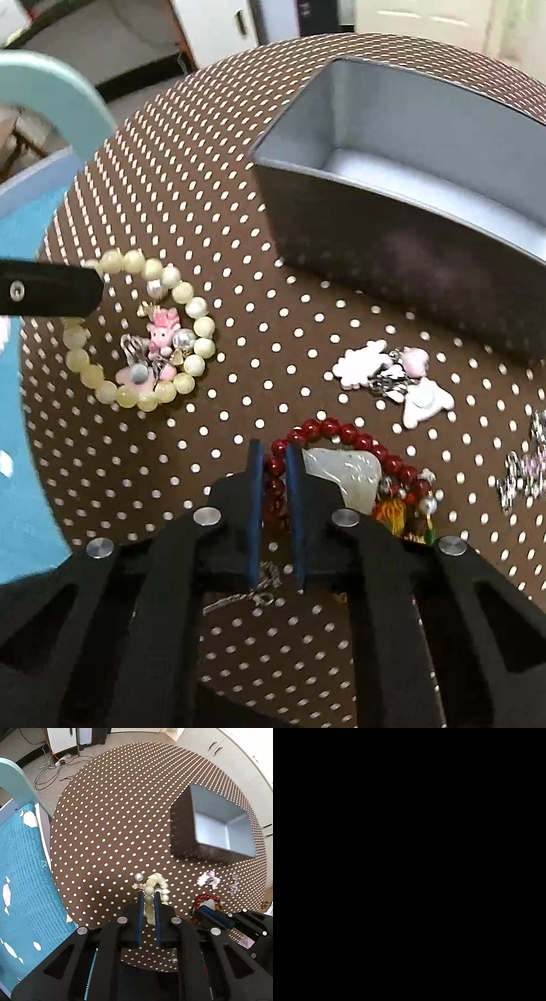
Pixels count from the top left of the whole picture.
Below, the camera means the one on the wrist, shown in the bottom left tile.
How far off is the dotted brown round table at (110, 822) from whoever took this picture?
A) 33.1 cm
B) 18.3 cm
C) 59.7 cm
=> B) 18.3 cm
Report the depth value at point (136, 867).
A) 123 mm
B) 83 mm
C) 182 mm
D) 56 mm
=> C) 182 mm
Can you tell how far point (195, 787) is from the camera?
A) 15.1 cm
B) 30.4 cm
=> A) 15.1 cm
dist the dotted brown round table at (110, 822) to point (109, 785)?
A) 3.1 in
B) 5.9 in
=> A) 3.1 in
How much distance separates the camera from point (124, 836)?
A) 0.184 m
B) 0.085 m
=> A) 0.184 m
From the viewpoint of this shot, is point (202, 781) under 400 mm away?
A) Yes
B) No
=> A) Yes
